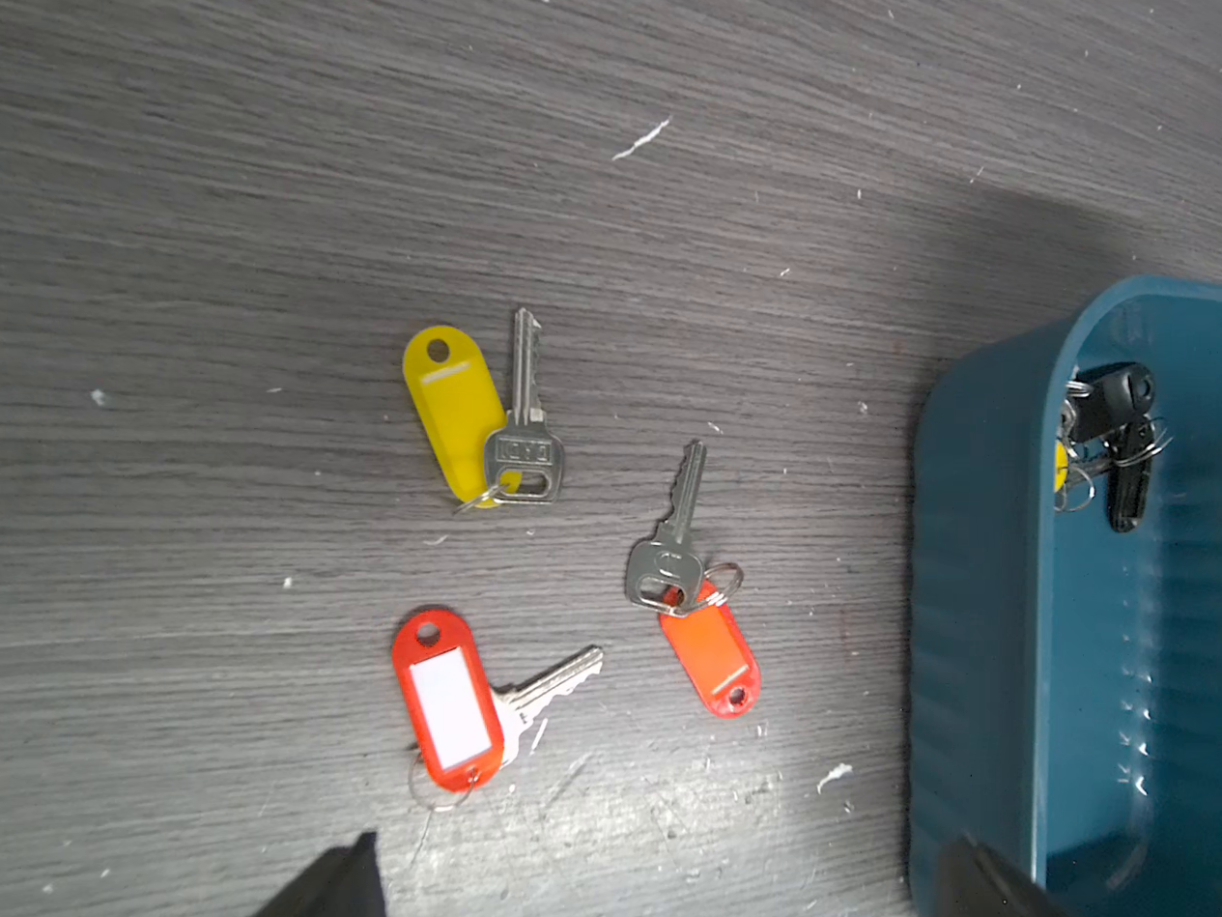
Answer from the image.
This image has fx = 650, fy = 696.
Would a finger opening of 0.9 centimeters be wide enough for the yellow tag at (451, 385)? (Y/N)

N

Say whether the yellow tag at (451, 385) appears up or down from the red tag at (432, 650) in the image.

up

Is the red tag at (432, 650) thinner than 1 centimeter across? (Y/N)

N

